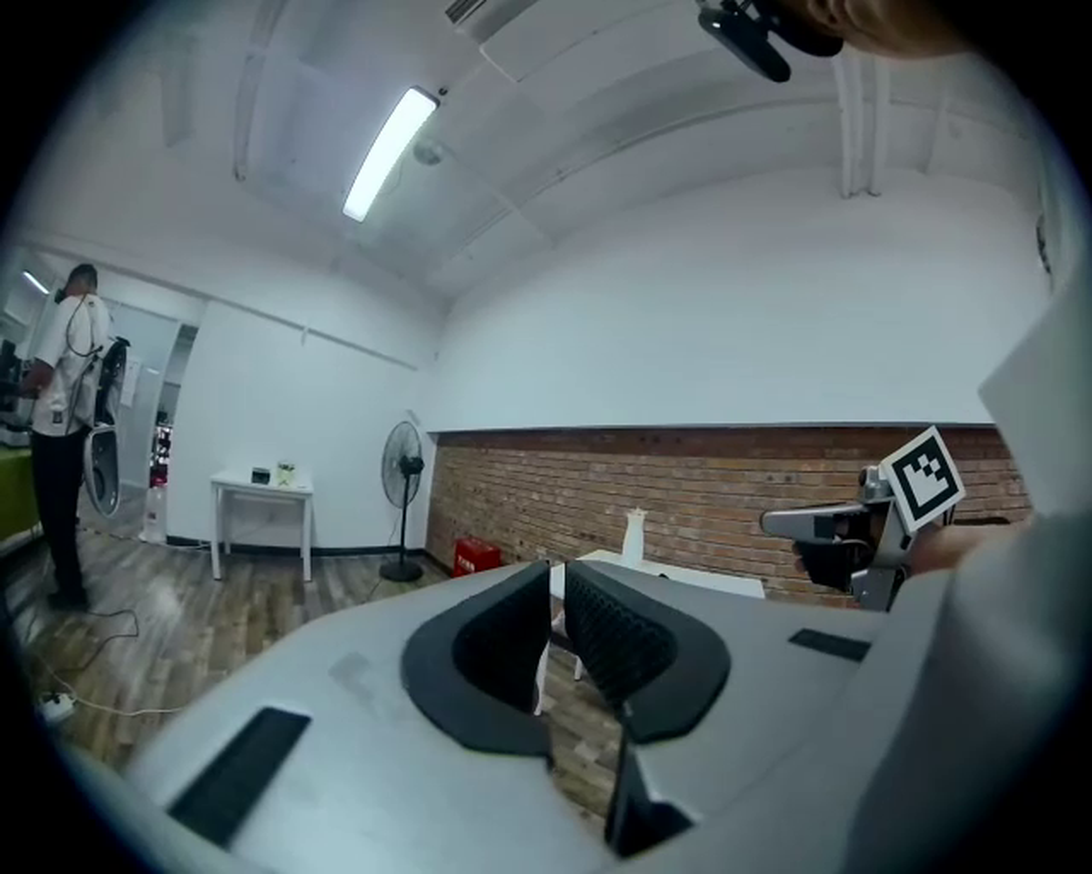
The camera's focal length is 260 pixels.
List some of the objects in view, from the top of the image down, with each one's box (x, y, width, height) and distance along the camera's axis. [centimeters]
1. black standing fan: [380, 422, 45, 160]; 208.6 cm
2. white bottle: [623, 509, 24, 59]; 109.8 cm
3. red box: [452, 538, 50, 39]; 165.7 cm
4. small white table: [549, 550, 215, 51]; 77.7 cm

